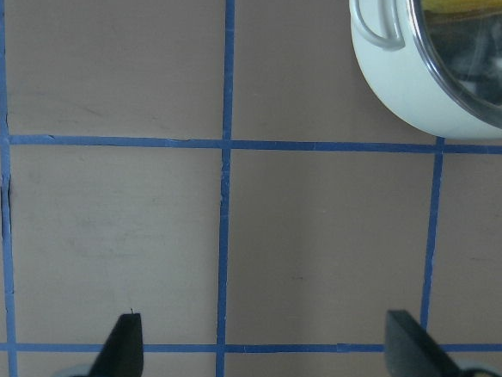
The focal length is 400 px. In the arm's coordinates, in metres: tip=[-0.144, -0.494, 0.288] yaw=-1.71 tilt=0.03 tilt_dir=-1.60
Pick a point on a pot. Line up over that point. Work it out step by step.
Pot: pixel (431, 66)
Spot straight below the gripper: (233, 203)
Gap right in the image ≈ 0.150 m
Gap up in the image ≈ 0.126 m
Image right, in the arm's axes = (cos(yaw), sin(yaw)) = (cos(-1.71), sin(-1.71)) = (-0.139, -0.990)
Image up, in the arm's axes = (-sin(yaw), cos(yaw)) = (0.990, -0.139)
Move = gap right · image right + gap up · image up = 0.150 · (-0.139, -0.990) + 0.126 · (0.990, -0.139) = (0.104, -0.166) m
Goal = tip + move = (-0.144, -0.494) + (0.104, -0.166) = (-0.040, -0.660) m
Length of the move = √(0.104² + (-0.166)²) = 0.196 m
Lined up before moving (within 0.02 m)? 0.196 ≥ 0.02, so no
